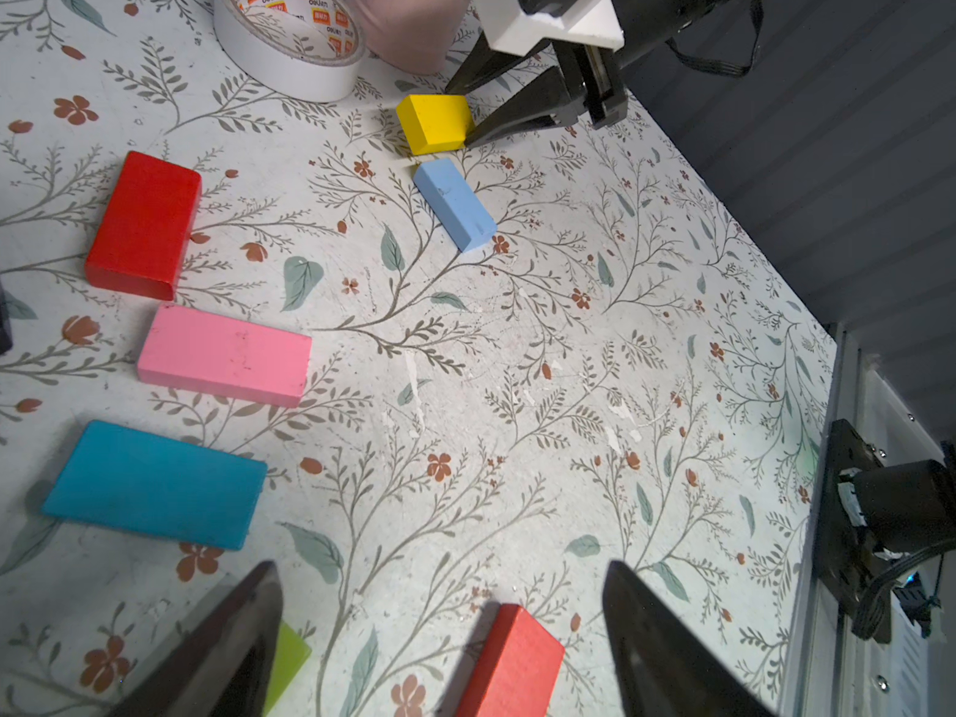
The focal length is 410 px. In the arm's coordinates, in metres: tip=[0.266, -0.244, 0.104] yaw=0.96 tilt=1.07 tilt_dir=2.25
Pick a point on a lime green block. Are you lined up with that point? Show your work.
Lime green block: at (292, 651)
Going straight down, the gripper lands at: (342, 594)
Error right in the picture ≈ -0.019 m
Error up in the picture ≈ -0.017 m
Picture right, in the arm's axes = (cos(yaw), sin(yaw)) = (cos(0.96), sin(0.96)) = (0.574, 0.819)
Picture up, in the arm's axes = (-sin(yaw), cos(yaw)) = (-0.819, 0.574)
Move = error right · picture right + error up · picture up = -0.019 · (0.574, 0.819) + (-0.017) · (-0.819, 0.574) = (0.003, -0.025) m
New position = tip + move = (0.266, -0.244) + (0.003, -0.025) = (0.269, -0.269) m
Distance to move = √(0.003² + (-0.025)²) = 0.025 m
Lined up (within 0.02 m)? 0.025 ≥ 0.02, so no
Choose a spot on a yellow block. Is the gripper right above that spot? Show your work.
Yellow block: at (435, 117)
Going straight down, the gripper lands at: (342, 594)
Error right in the picture ≈ 0.021 m
Error up in the picture ≈ 0.255 m
Picture right, in the arm's axes = (cos(yaw), sin(yaw)) = (cos(0.96), sin(0.96)) = (0.574, 0.819)
Picture up, in the arm's axes = (-sin(yaw), cos(yaw)) = (-0.819, 0.574)
Move = error right · picture right + error up · picture up = 0.021 · (0.574, 0.819) + 0.255 · (-0.819, 0.574) = (-0.197, 0.164) m
New position = tip + move = (0.266, -0.244) + (-0.197, 0.164) = (0.069, -0.080) m
Distance to move = √((-0.197)² + 0.164²) = 0.256 m
Lined up (within 0.02 m)? 0.256 ≥ 0.02, so no
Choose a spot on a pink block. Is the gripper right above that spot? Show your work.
Pink block: at (206, 354)
Going straight down, the gripper lands at: (342, 594)
Error right in the picture ≈ -0.069 m
Error up in the picture ≈ 0.077 m
Picture right, in the arm's axes = (cos(yaw), sin(yaw)) = (cos(0.96), sin(0.96)) = (0.574, 0.819)
Picture up, in the arm's axes = (-sin(yaw), cos(yaw)) = (-0.819, 0.574)
Move = error right · picture right + error up · picture up = -0.069 · (0.574, 0.819) + 0.077 · (-0.819, 0.574) = (-0.103, -0.012) m
New position = tip + move = (0.266, -0.244) + (-0.103, -0.012) = (0.163, -0.256) m
Distance to move = √((-0.103)² + (-0.012)²) = 0.104 m
Lined up (within 0.02 m)? 0.104 ≥ 0.02, so no
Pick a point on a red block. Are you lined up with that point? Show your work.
Red block: at (142, 241)
Going straight down, the gripper lands at: (342, 594)
Error right in the picture ≈ -0.103 m
Error up in the picture ≈ 0.117 m
Picture right, in the arm's axes = (cos(yaw), sin(yaw)) = (cos(0.96), sin(0.96)) = (0.574, 0.819)
Picture up, in the arm's axes = (-sin(yaw), cos(yaw)) = (-0.819, 0.574)
Move = error right · picture right + error up · picture up = -0.103 · (0.574, 0.819) + 0.117 · (-0.819, 0.574) = (-0.155, -0.017) m
New position = tip + move = (0.266, -0.244) + (-0.155, -0.017) = (0.111, -0.261) m
Distance to move = √((-0.155)² + (-0.017)²) = 0.156 m
Lined up (within 0.02 m)? 0.156 ≥ 0.02, so no
